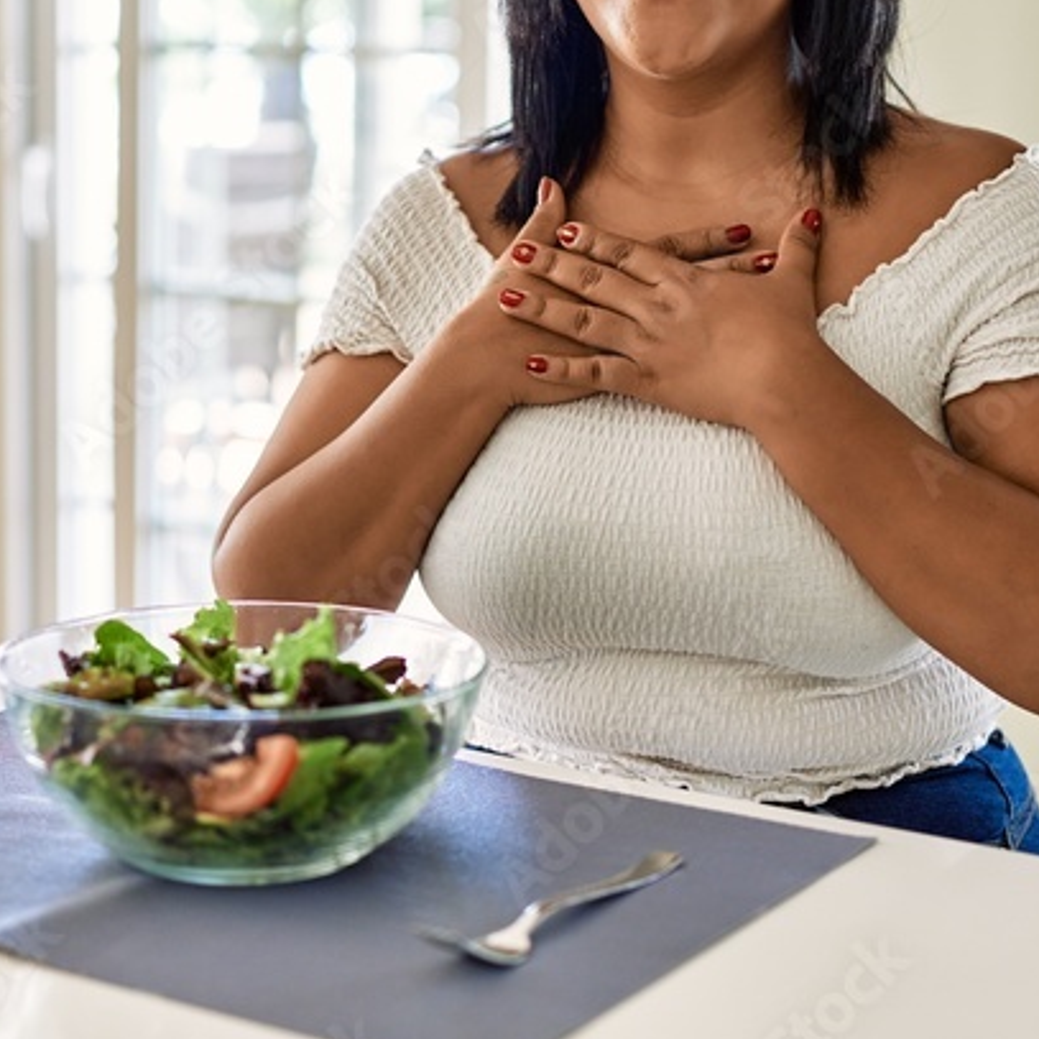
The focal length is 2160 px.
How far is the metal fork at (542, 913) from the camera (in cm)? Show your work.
Edges: (428, 943), (682, 857)
Physical span ≈ 11.8 cm
Apparent span = √((682 − 428)² + (943 − 857)²) = 268 px
Depth = focal length × physical span / apparent span = 2160 × 11.8 / 268 = 95.1 cm
